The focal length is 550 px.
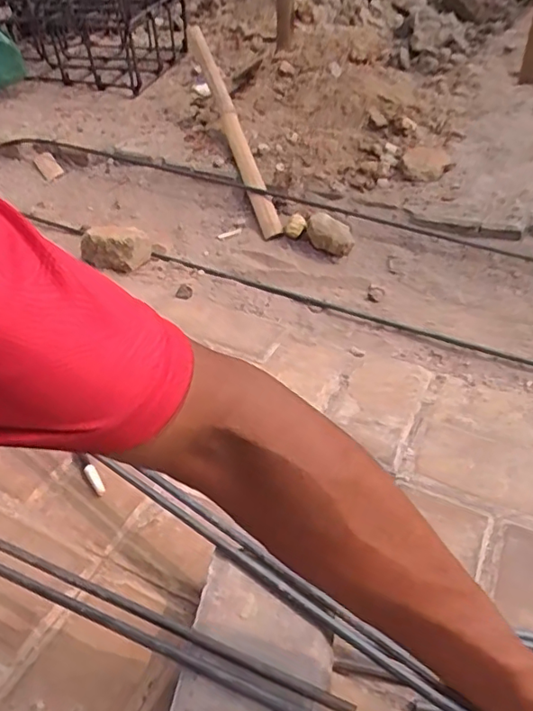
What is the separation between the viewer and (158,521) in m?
0.542

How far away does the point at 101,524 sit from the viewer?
1.779ft

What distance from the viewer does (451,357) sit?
30.33 inches

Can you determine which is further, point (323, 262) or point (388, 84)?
point (388, 84)

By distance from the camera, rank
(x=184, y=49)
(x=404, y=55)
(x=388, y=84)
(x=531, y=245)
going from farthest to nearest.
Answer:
(x=404, y=55) → (x=184, y=49) → (x=388, y=84) → (x=531, y=245)

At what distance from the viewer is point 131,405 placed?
8.81 inches

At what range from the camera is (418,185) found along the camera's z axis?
100.7 cm

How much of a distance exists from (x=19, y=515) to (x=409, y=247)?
719 mm

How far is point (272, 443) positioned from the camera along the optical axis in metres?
0.261

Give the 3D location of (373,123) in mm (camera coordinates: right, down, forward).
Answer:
(230, -500, 1191)

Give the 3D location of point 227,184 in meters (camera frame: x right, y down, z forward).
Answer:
(-0.077, -0.336, 1.089)

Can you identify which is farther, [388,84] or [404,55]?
[404,55]

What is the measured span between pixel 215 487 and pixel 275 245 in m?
0.742

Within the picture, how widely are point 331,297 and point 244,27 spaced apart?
5.054 feet

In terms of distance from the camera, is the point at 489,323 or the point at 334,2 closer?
the point at 489,323

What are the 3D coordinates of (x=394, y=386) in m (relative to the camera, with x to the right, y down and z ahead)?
(0.164, 0.040, 0.707)

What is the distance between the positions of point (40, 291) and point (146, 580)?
0.371m

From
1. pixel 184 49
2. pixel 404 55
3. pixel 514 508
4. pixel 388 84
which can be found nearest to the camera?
pixel 514 508

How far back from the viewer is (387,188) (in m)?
1.026

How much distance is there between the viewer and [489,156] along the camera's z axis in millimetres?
1127

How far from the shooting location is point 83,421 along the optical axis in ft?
0.715

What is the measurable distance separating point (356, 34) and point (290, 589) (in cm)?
210.8

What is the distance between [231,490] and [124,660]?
26.4cm
